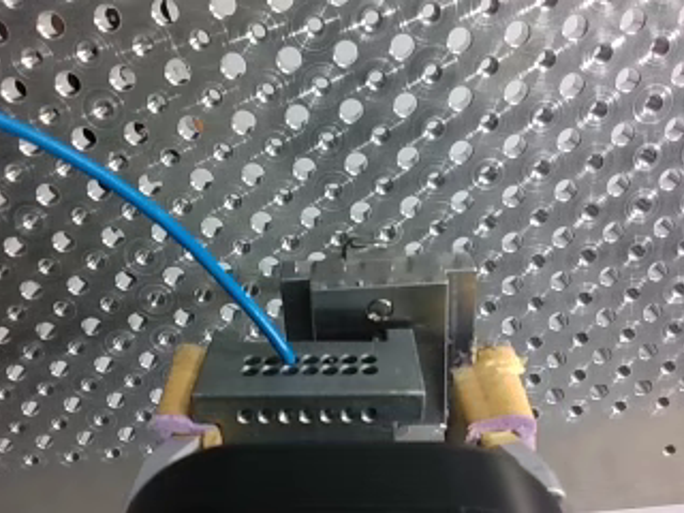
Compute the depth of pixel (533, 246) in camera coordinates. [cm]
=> 25.9 cm
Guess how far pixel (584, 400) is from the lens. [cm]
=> 29.3 cm
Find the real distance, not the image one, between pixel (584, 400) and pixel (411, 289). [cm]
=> 20.5 cm
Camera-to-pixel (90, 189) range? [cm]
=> 24.7 cm
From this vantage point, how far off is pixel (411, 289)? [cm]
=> 12.2 cm
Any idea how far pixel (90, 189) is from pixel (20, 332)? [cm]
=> 7.7 cm
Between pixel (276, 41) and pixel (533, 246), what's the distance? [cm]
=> 12.7 cm
